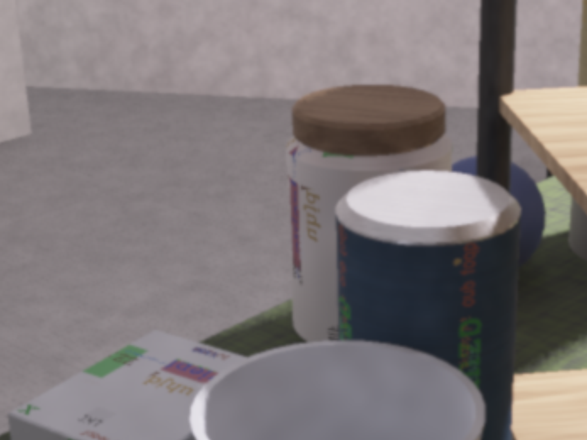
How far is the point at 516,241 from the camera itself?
1.395 feet

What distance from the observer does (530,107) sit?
476mm

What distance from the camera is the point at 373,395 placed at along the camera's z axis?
1.376 feet

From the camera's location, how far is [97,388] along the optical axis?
50.8 cm
